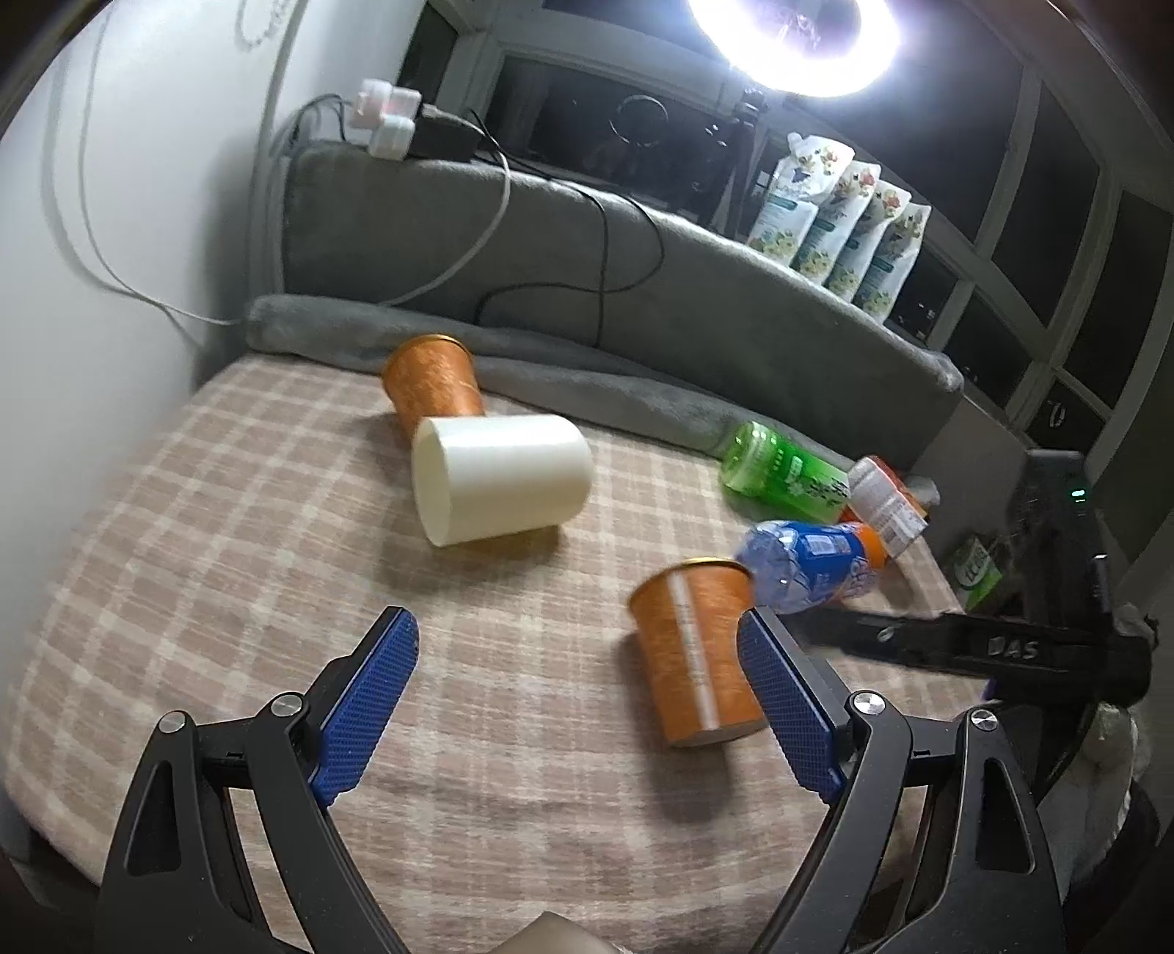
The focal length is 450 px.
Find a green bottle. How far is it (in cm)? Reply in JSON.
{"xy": [764, 468], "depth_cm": 36.8}
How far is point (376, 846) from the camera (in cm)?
12.7
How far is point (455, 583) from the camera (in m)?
0.247
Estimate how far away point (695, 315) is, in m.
0.403
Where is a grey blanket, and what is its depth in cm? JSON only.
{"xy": [548, 372], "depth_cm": 39.7}
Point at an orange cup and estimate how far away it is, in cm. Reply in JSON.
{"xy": [430, 379], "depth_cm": 28.8}
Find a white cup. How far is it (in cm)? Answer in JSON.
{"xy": [486, 478], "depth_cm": 23.1}
